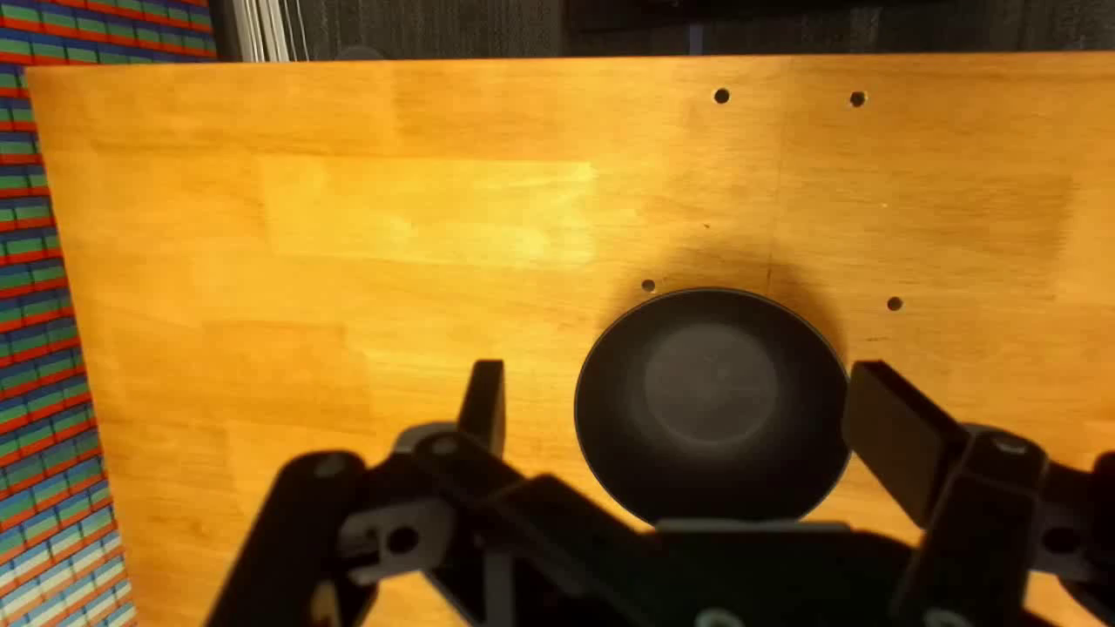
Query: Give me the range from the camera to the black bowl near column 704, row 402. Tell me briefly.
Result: Close to 0.475 m.
